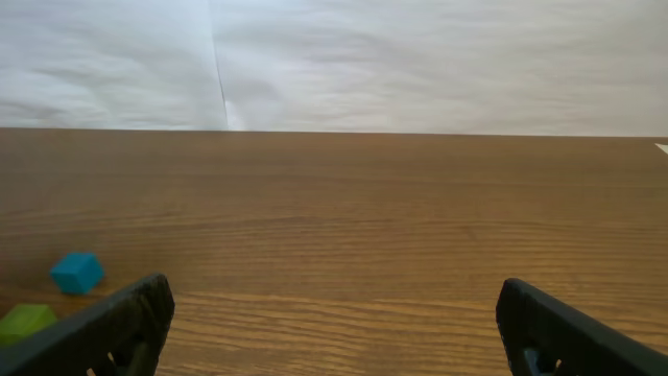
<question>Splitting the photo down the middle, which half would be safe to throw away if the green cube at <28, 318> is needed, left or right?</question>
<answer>Right</answer>
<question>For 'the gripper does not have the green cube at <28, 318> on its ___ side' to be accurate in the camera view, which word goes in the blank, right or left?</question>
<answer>Right</answer>
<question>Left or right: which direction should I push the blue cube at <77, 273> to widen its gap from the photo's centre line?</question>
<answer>Left</answer>
